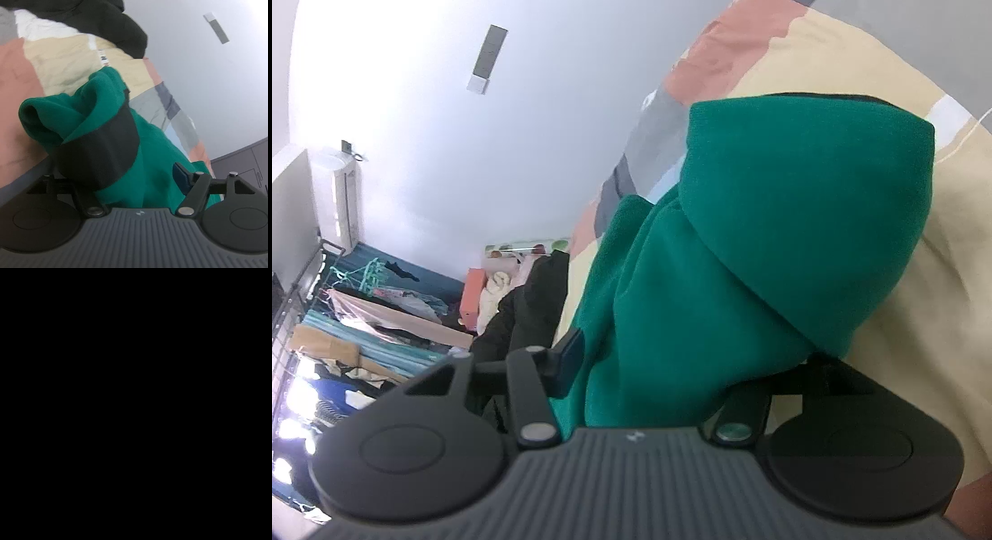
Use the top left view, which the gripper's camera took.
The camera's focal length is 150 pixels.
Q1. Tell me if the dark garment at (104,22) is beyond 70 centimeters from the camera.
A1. no

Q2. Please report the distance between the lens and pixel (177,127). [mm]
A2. 596 millimeters.

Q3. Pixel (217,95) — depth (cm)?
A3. 145.3 centimeters, roughly.

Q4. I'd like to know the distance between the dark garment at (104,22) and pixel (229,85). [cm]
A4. Straight line: 148.5 centimeters.

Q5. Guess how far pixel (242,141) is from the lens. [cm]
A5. It's about 162.8 centimeters away.

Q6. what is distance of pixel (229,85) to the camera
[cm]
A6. It's roughly 133.9 centimeters from the lens.

